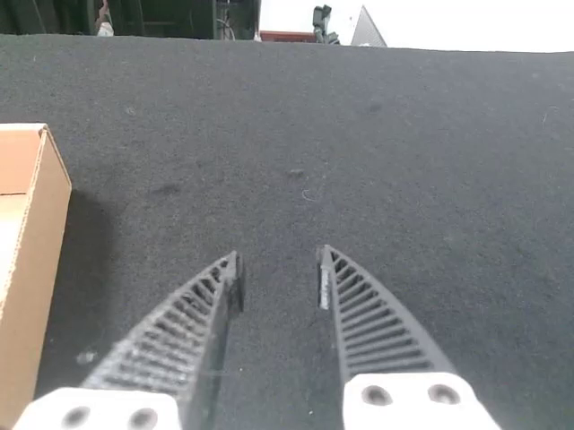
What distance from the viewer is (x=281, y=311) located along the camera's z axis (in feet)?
0.710

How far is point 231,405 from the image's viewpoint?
186 millimetres

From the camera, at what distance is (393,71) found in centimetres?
36.9

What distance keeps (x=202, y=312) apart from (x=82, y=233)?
15.7 centimetres

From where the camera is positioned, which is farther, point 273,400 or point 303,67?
point 303,67

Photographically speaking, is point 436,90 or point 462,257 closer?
point 462,257

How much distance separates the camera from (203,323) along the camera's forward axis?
0.105 meters

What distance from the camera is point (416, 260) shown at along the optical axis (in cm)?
24.4

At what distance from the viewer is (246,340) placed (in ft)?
0.671

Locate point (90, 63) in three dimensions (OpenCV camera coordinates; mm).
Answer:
(-160, -122, 342)

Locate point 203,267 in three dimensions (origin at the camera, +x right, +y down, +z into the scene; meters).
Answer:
(-0.044, 0.032, 0.228)

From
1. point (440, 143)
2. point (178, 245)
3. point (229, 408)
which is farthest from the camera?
point (440, 143)

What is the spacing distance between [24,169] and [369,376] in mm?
231

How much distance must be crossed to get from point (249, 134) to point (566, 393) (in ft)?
0.797

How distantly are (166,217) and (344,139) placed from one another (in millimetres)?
144

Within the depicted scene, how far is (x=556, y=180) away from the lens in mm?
295

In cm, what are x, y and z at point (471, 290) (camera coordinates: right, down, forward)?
(10.8, 4.6, 23.3)

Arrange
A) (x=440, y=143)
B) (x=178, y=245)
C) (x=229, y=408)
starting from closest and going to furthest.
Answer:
(x=229, y=408)
(x=178, y=245)
(x=440, y=143)

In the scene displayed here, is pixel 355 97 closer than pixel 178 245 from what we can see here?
No

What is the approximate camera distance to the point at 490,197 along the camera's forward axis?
28.0 cm

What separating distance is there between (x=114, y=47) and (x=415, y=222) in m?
0.292

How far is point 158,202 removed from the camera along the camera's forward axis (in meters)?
0.254

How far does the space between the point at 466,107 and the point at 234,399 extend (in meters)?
0.293
